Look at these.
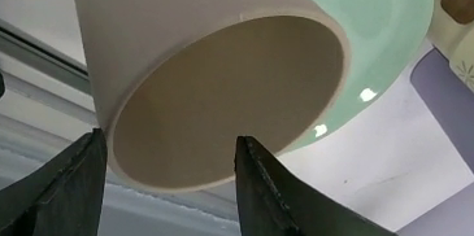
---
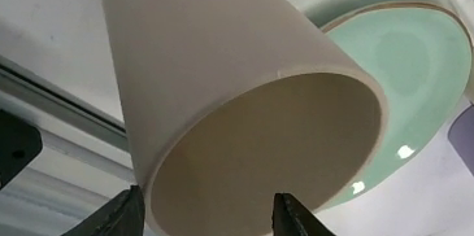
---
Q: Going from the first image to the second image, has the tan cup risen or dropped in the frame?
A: dropped
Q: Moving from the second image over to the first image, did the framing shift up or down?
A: down
